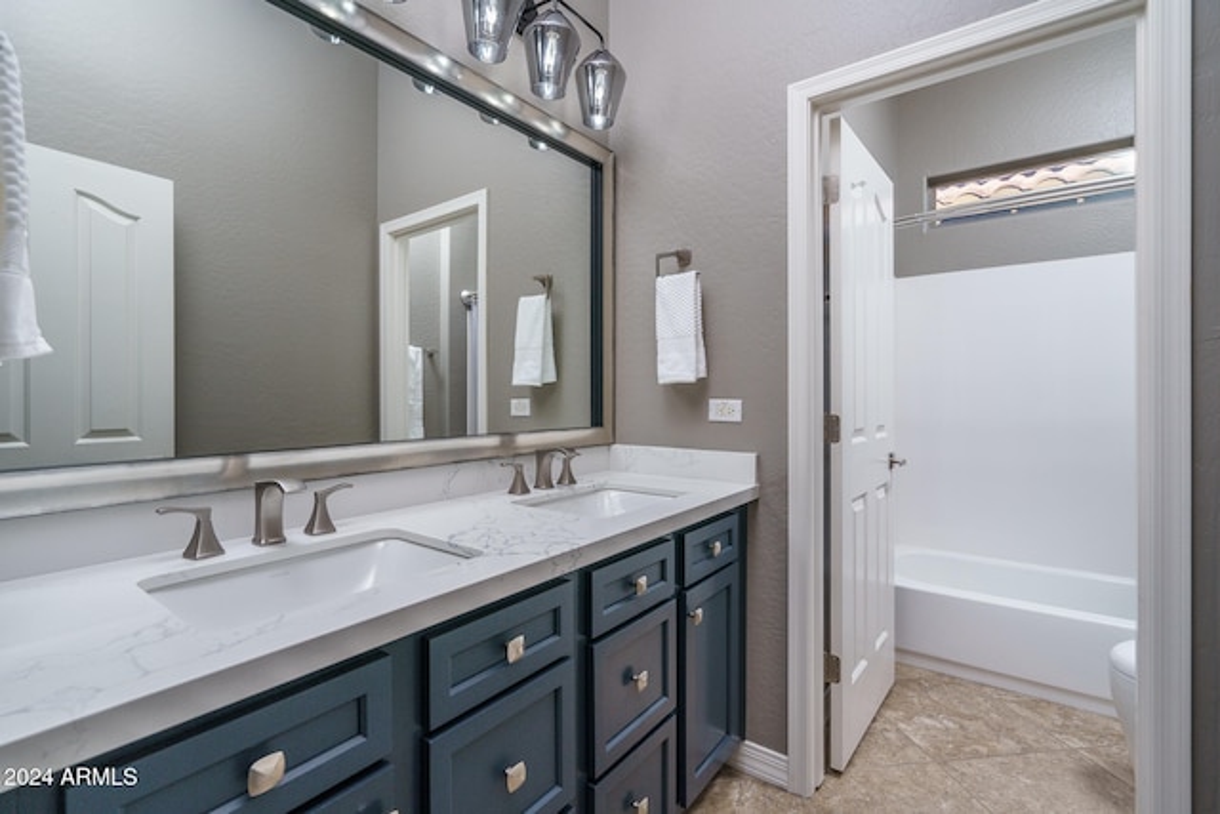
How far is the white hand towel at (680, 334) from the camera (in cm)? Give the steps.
Opposite edges: (675, 273), (683, 384)
Actual size ~ 36.5 cm
Size in pixels = sqrt((683 - 675)**2 + (384 - 273)**2) = 111 px
Focal length ~ 580 px
Distance from the camera = focal length * actual size / size in pixels = 580 * 36.5 / 111 = 190.7 cm
